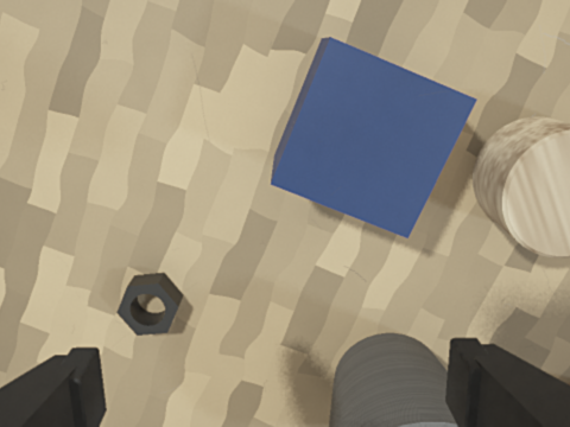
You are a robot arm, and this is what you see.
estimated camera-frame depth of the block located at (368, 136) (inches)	7.8
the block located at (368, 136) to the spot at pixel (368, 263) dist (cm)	8.9
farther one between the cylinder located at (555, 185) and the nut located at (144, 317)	nut
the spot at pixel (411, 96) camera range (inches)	7.6
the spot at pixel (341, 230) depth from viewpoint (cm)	26.6
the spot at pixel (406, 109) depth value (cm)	19.5
